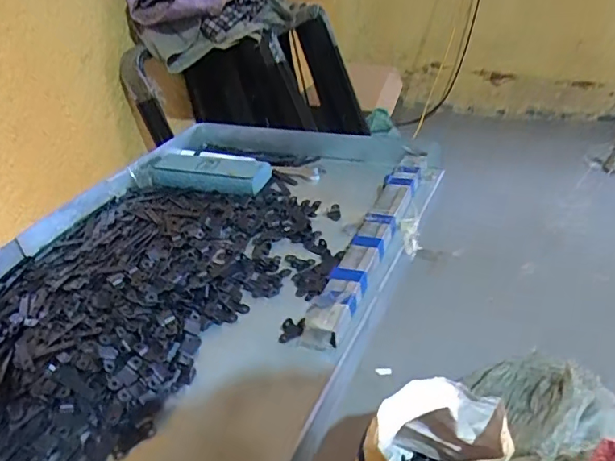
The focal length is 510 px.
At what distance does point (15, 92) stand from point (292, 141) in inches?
35.21

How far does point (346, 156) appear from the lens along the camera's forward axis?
71.9cm

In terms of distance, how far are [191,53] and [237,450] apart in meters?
1.295

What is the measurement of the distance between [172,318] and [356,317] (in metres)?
0.167

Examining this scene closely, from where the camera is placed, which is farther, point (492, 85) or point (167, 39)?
point (492, 85)

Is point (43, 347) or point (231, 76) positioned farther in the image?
point (231, 76)

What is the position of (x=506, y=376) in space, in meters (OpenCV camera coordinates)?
(0.475, 0.349, 1.219)

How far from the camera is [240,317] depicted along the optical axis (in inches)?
18.77

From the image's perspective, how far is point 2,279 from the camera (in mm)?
561

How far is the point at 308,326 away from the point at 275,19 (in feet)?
4.294

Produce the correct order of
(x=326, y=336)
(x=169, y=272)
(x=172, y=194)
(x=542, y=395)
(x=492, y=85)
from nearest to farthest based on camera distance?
(x=326, y=336)
(x=169, y=272)
(x=172, y=194)
(x=542, y=395)
(x=492, y=85)

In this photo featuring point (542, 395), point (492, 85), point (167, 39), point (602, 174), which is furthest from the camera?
point (492, 85)

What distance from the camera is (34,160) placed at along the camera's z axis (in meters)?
1.352

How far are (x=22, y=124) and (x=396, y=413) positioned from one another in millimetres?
1139

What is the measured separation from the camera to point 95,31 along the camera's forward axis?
1373 millimetres

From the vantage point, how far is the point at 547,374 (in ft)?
3.993

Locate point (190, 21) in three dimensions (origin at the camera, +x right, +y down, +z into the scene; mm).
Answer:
(-320, -573, 1397)

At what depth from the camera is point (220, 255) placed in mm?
554

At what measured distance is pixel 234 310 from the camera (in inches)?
18.98

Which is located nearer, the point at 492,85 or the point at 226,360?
the point at 226,360

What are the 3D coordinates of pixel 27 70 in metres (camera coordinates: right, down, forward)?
(-0.699, -0.400, 1.275)

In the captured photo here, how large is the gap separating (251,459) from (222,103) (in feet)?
4.915

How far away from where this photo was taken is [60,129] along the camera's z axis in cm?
139.6
